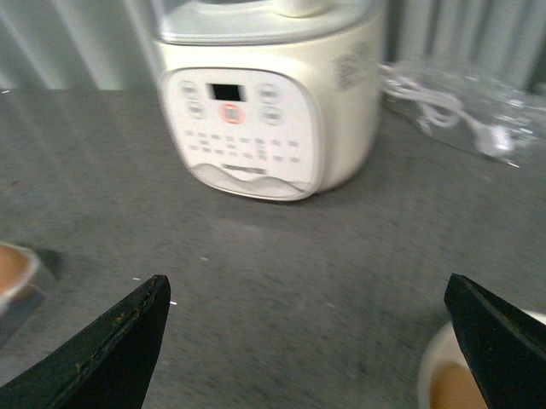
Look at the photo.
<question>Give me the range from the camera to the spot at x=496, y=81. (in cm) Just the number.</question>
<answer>39</answer>
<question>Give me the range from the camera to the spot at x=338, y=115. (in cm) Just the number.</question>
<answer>28</answer>
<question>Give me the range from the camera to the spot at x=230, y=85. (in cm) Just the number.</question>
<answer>26</answer>
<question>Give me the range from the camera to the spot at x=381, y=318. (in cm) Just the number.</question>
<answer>25</answer>
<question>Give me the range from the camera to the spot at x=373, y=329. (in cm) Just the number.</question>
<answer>25</answer>
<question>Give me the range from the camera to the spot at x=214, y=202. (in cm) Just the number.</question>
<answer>38</answer>
